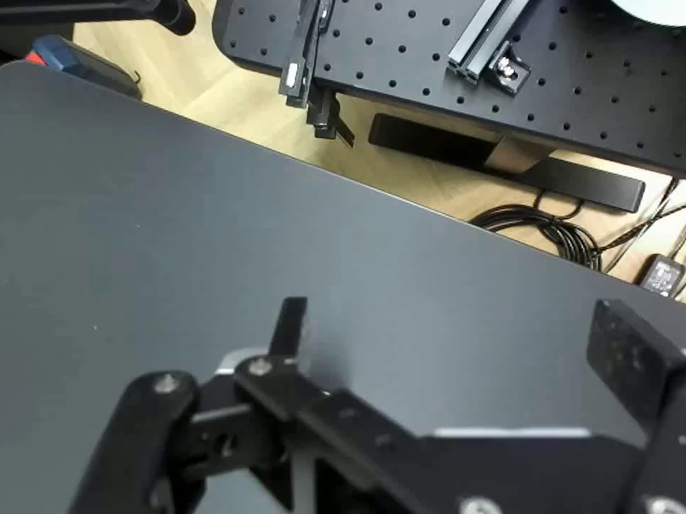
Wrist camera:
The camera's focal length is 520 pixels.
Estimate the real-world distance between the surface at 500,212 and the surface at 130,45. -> 107.8 cm
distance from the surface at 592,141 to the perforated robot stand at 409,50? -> 17.4 cm
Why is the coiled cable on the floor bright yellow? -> It isn't yellow; it's black.
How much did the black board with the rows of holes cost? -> I can't tell its price from a photo.
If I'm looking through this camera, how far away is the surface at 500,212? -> 124.9 cm
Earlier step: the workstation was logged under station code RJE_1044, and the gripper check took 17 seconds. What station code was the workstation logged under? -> RJE_1044
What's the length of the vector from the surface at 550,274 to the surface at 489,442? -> 38.5 cm
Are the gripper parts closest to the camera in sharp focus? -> No, they look blurry.
